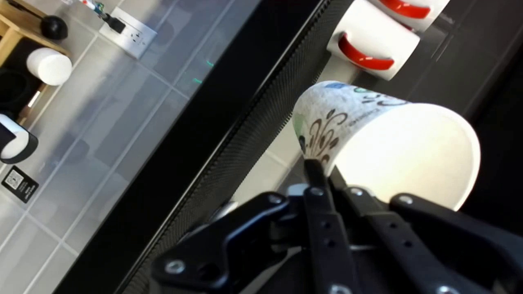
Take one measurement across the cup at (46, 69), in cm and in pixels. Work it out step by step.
True span ≈ 6.4 cm
Edge pixels: (41, 80), (57, 51)
Span in the image = √((57 − 41)² + (80 − 51)²) = 33 px
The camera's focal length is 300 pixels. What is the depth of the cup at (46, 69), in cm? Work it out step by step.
Depth = focal length × true span / span in the image = 300 × 6.4 / 33 = 58.2 cm
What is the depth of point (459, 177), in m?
0.179
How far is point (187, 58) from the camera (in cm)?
64.2
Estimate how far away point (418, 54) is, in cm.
59.0
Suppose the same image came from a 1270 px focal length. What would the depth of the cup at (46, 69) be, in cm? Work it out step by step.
Depth = focal length × true span / span in the image = 1270 × 6.4 / 33 = 246.3 cm
